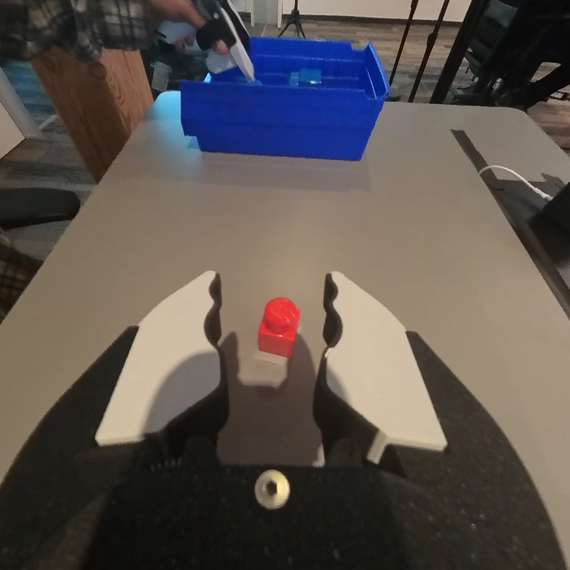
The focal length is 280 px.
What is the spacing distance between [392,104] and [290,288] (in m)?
0.529

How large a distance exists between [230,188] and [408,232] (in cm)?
25.3

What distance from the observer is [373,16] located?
157.48 inches

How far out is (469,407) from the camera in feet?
0.226

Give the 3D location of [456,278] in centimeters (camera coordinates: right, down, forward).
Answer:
(19.7, -0.7, 33.3)

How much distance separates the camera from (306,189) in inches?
16.60

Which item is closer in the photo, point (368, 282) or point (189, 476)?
point (189, 476)

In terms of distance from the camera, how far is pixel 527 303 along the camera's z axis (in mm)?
316

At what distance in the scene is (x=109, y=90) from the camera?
61.6 centimetres

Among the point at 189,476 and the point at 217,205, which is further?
the point at 217,205

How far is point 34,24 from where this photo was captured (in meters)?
0.332

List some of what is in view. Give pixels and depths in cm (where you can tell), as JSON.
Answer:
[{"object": "bin", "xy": [283, 122], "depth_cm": 42.1}, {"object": "small red one-stud block", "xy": [278, 329], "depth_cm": 22.8}, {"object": "white cable", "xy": [531, 186]}, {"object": "wooden cabinet", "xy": [91, 100], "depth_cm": 63.5}, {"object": "grey table", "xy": [301, 220], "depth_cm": 38.0}]

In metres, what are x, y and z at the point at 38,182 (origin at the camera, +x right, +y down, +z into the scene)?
(-1.408, -0.583, 1.578)

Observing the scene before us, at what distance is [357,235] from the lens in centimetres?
36.9

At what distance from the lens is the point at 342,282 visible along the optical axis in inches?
4.65

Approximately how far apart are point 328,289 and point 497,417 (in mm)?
227

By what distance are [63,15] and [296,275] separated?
1.392 feet
